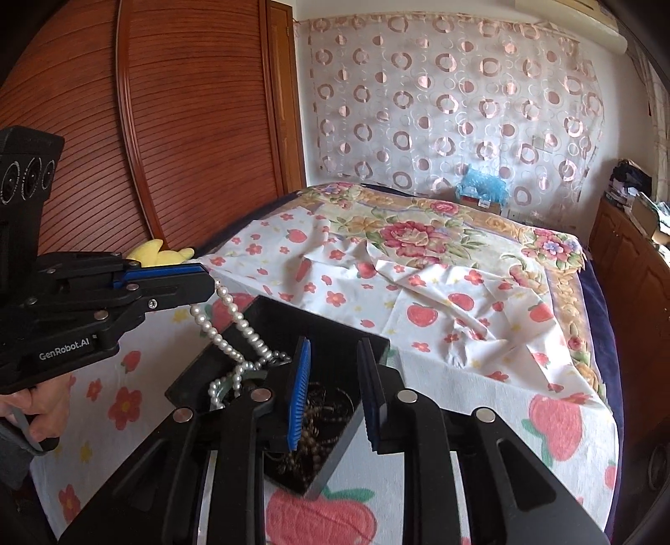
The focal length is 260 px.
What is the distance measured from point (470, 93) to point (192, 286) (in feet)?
6.356

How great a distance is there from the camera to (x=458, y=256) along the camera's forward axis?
837mm

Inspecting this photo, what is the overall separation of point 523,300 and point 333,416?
643mm

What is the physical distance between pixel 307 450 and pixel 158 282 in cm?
13.9

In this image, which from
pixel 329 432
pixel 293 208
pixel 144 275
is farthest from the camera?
pixel 293 208

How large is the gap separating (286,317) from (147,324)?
0.230m

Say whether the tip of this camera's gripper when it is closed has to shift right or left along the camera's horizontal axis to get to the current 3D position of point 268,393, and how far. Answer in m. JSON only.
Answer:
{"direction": "left", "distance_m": 0.023}

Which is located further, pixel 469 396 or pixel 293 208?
pixel 293 208

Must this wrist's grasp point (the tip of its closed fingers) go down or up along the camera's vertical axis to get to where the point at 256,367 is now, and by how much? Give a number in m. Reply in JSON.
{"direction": "down", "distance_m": 0.037}

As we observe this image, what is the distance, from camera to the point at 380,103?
1550mm

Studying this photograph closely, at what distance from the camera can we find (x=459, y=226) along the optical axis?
100.1 centimetres

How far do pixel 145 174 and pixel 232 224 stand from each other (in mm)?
462

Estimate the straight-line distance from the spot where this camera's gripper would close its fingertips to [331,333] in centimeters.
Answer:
7.5

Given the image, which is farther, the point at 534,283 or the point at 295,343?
the point at 534,283

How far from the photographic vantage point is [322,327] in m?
0.206

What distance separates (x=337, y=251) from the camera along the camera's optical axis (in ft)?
2.921

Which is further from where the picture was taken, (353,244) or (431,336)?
(353,244)

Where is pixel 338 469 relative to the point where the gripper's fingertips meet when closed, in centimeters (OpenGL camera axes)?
(0.2, -10.4, -2.8)

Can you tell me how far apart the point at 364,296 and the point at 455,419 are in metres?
0.627

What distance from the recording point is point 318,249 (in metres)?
0.827

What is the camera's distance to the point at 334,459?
13.7cm

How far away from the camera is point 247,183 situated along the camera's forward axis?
3.515 feet

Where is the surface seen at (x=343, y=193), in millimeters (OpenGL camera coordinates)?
(49, 452, -1256)

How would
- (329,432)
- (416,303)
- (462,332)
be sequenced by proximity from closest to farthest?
(329,432)
(462,332)
(416,303)

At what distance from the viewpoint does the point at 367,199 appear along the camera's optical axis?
1.229 m

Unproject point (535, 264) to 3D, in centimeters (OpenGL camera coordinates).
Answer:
(78.1, 7.0, -77.6)

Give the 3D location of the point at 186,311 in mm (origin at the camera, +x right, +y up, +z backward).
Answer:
(-199, -39, -307)
